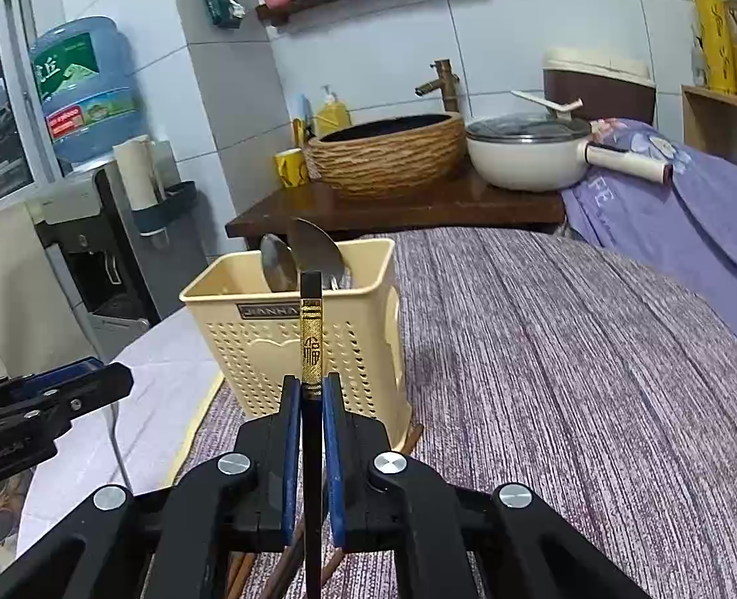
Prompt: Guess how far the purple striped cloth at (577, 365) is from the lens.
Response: 0.341 meters.

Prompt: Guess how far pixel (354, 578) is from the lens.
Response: 0.215 meters.

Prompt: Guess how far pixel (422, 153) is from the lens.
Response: 0.798 meters.

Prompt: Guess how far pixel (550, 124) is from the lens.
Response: 0.710 meters.

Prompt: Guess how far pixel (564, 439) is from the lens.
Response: 0.275 meters.

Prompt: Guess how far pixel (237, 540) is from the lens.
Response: 0.061 meters.

